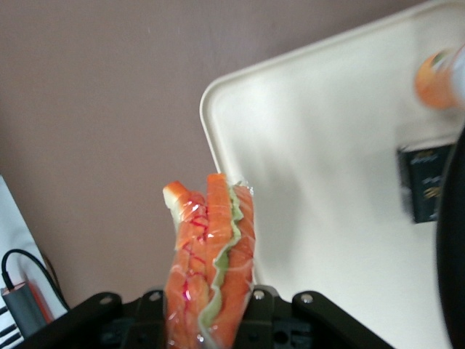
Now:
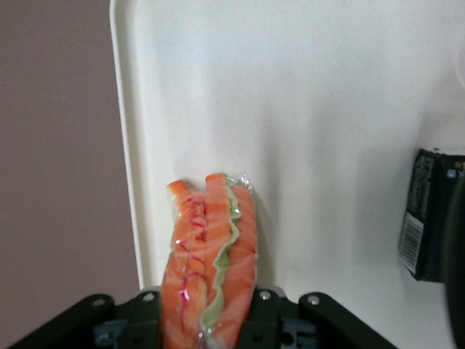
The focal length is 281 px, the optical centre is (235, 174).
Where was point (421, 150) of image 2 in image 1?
[399, 148]
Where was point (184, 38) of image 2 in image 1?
[243, 119]
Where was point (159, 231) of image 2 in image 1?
hidden
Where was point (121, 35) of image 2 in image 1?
[206, 127]
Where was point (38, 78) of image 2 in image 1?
[159, 162]
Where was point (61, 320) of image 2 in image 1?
on the gripper
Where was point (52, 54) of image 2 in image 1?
[165, 147]
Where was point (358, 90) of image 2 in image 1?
[352, 123]
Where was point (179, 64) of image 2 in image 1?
[243, 134]
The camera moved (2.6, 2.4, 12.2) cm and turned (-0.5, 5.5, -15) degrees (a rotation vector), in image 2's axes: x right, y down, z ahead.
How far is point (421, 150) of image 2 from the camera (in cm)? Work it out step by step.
In image 1: (399, 148)
Lens distortion: small
Corrected for the turn = (399, 148) rotated by (0.5, -5.5, 15) degrees = (366, 185)
Disparity in x = 366 - 421 = -55 px
Pixels from centre = 366 - 235 = 131 px
Depth = (focal length * move right - pixels from centre * move ahead) / disparity = (281 * 2.6 - 131 * 12.2) / (-55) = (730.6 - 1598.2) / (-55) = -867.6 / (-55) = 15.8 cm
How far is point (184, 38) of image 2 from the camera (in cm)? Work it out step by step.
In image 1: (243, 119)
Lens distortion: small
Corrected for the turn = (243, 119) rotated by (0.5, -5.5, 15) degrees = (231, 117)
Disparity in y = 117 - 38 = 79 px
Pixels from centre = 117 - 174 = -57 px
Depth = (focal length * move down - pixels from centre * move ahead) / disparity = (281 * 2.4 - (-57) * 12.2) / 79 = (674.4 - (-695.4)) / 79 = 1369.8 / 79 = 17.3 cm
